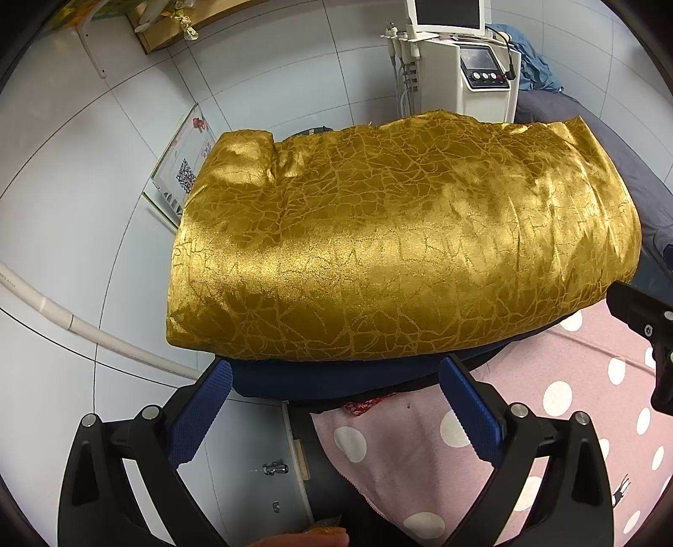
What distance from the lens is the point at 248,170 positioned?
206mm

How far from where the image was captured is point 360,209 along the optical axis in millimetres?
166

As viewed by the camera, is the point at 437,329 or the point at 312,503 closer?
the point at 437,329

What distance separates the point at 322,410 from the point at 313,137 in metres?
0.382

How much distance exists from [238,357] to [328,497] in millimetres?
1177

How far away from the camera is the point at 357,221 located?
160 millimetres

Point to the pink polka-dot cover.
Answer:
[561,368]

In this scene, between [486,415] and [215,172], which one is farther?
[215,172]

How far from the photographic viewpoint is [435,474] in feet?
0.988

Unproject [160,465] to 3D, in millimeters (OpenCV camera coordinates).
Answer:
(-43, 45, 41)

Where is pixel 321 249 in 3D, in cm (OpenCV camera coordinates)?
(-0.8, -2.1, 15.3)

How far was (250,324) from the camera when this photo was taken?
6.17 inches

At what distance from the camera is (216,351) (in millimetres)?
178

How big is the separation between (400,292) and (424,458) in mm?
336

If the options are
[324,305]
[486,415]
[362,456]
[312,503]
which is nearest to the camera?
[486,415]

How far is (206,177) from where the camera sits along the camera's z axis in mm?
194

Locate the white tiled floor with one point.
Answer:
[84, 210]

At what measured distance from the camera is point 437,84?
67.3 centimetres

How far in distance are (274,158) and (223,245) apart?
0.117m
